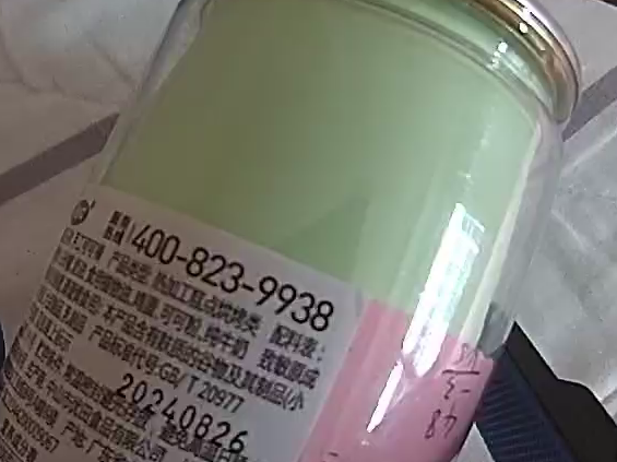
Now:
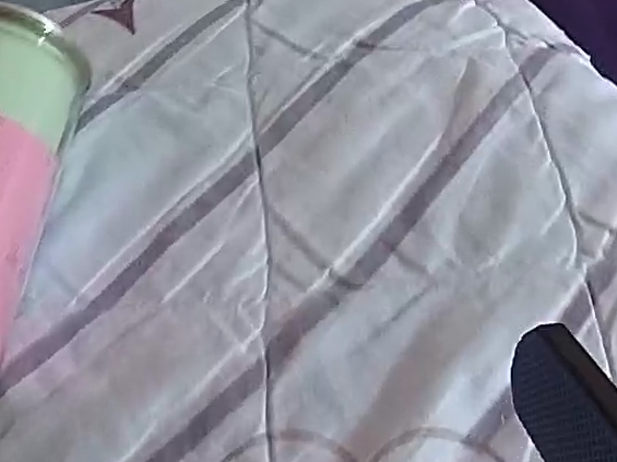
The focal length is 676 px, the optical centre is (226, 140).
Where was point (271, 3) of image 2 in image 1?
out of view
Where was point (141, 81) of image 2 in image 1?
hidden
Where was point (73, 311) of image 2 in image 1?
out of view
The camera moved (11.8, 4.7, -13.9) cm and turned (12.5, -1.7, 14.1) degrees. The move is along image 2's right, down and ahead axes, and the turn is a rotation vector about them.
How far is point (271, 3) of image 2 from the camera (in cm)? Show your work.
In image 1: out of view, so can't triangulate
Depth by eye ≈ 29.9 cm
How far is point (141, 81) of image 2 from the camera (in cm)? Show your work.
In image 1: hidden, so can't triangulate
Depth by eye ≈ 28.8 cm
